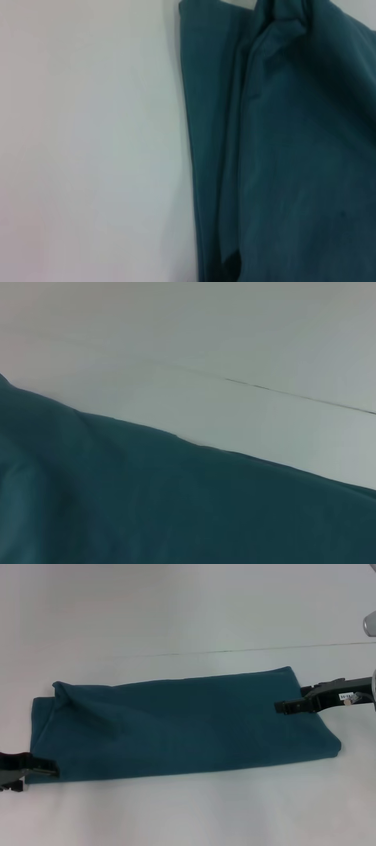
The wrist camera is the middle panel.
> Give an estimate of the distance between the blue shirt seen at (190,546) and pixel (339,374). Give it in centimeters. Round it.
About 21 cm apart.
> How far is pixel (12,316) from me, looking through this camera? Give it in centimeters. Round it.
It's roughly 65 cm from the lens.
> Hey, which is nearer the camera, pixel (339,374) or the blue shirt seen at (190,546)?
The blue shirt seen at (190,546) is the nearer one.
> Tell me if pixel (248,562) is farther away than pixel (119,349). Reply YES or NO.
NO
> What's the camera's distance to pixel (290,455)? Give it in centimeters. Round it.
The camera is 37 cm from pixel (290,455).
> So how far away from us is pixel (341,459) in this picture? Give it in centimeters. Round it.
That's 36 cm.
> Quick check: how far is pixel (290,455) from pixel (248,562)? Give it in centimeters. Round it.
About 10 cm apart.
